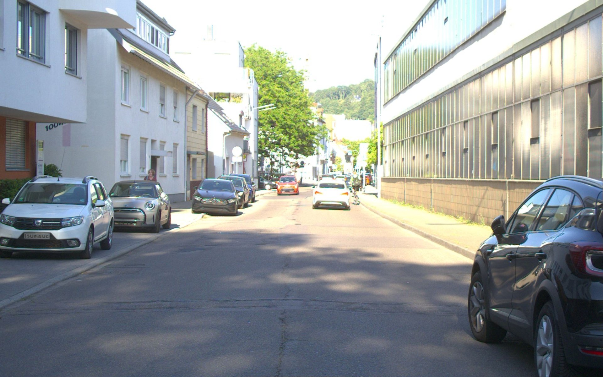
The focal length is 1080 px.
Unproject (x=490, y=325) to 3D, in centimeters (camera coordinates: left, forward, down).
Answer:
(-179, 1009, 131)

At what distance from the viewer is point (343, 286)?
15.1 meters

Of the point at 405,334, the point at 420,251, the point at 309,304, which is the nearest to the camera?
the point at 405,334

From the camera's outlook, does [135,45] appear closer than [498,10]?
No

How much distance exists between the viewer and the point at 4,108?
2765 cm

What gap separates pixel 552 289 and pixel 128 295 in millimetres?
7726

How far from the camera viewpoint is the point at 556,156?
77.7ft

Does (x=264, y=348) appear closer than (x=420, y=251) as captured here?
Yes

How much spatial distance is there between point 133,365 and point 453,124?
3235 centimetres

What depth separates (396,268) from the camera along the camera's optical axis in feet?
60.3

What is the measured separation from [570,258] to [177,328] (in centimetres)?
472

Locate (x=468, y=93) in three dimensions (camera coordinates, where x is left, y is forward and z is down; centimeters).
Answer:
(-573, 3645, -308)

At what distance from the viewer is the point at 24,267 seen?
18.4 metres

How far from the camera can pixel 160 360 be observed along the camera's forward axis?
9000mm

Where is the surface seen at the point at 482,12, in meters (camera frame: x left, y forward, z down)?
(-5.88, 34.54, -5.50)

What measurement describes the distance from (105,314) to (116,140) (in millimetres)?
28815

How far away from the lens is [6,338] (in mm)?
10389

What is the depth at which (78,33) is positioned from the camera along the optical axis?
33.8 metres

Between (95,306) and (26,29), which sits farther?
(26,29)

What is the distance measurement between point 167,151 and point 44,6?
18.6m

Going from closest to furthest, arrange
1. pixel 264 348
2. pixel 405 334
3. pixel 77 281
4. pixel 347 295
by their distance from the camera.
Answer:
1. pixel 264 348
2. pixel 405 334
3. pixel 347 295
4. pixel 77 281

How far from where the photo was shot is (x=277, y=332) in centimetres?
1047

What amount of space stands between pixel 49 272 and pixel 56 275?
54cm
